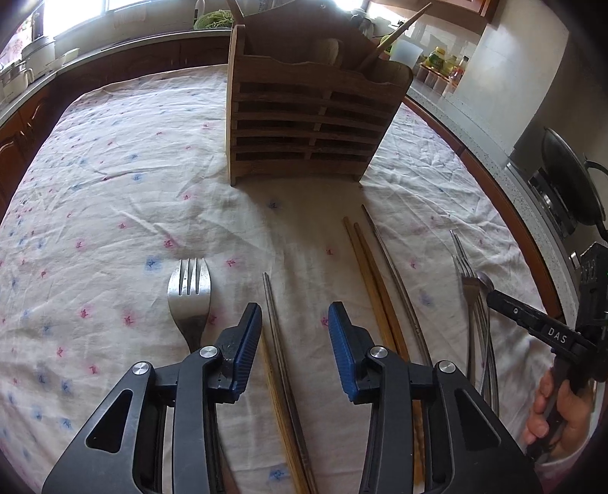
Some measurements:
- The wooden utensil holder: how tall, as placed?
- 12.1 cm
